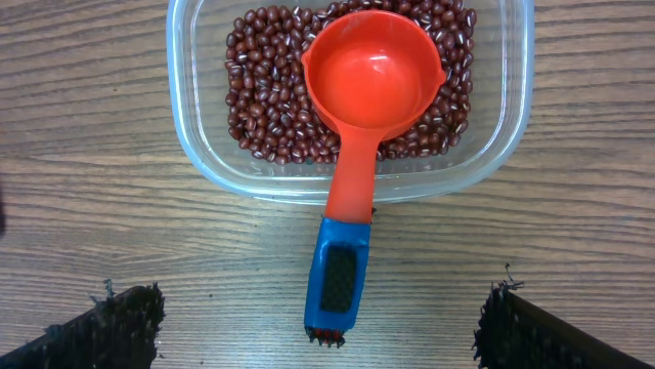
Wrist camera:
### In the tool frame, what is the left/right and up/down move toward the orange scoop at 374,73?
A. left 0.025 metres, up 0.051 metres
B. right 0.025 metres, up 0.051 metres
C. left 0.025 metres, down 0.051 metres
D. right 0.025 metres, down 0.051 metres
B.

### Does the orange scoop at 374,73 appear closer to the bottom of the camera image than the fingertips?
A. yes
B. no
B.

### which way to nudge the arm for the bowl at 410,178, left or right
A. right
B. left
A.

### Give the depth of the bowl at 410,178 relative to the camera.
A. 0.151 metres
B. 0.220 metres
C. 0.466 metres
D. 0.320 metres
A.

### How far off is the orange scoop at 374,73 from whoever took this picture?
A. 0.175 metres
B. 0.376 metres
A.

